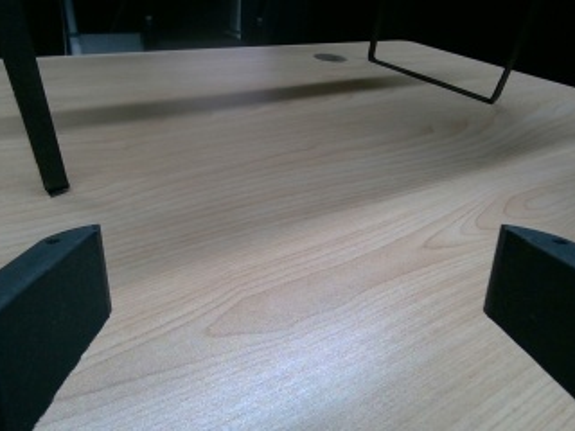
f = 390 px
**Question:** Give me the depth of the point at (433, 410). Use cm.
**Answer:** 11.6 cm

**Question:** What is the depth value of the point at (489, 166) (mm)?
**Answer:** 270 mm

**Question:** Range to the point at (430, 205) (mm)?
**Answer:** 216 mm

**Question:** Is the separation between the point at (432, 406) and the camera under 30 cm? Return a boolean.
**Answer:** true

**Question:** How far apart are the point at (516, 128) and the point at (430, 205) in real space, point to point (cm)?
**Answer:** 18.3 cm

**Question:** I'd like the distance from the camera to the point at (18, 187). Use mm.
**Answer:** 184 mm

